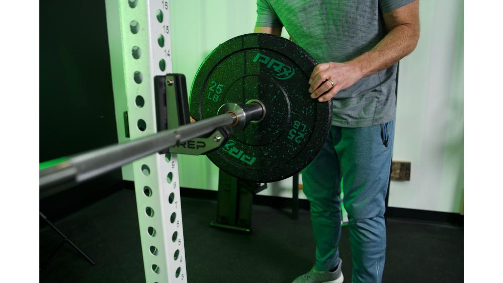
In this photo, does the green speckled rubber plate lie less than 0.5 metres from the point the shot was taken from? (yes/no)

no

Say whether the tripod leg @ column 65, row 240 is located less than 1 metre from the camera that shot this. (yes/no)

no

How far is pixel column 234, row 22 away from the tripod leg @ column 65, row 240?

1.66 metres

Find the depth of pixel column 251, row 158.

1.22 metres

